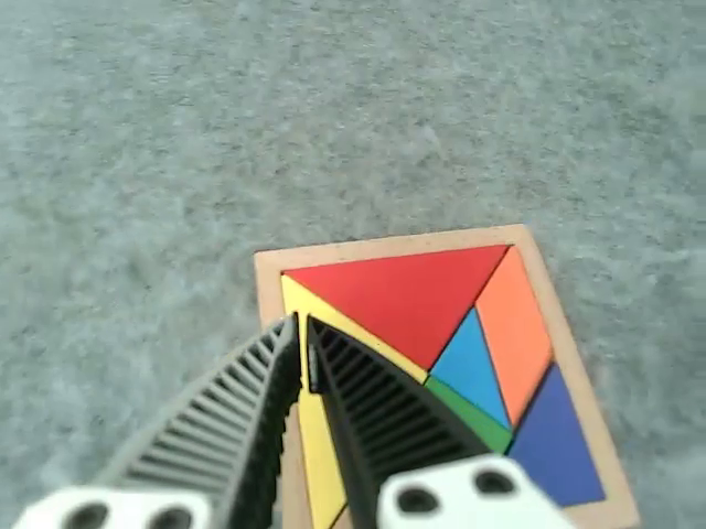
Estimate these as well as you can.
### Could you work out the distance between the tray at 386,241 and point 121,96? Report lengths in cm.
15.8

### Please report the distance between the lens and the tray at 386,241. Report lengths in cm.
21.1

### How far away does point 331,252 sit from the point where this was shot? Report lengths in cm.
20.7

